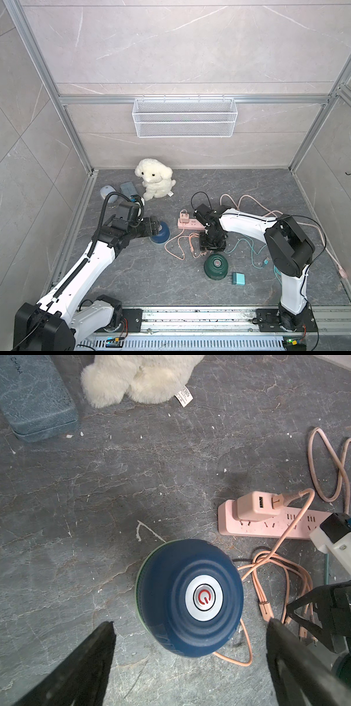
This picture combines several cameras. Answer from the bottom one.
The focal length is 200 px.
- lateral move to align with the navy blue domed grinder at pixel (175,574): 1 centimetre to the left.
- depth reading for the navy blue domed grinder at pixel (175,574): 14 centimetres.
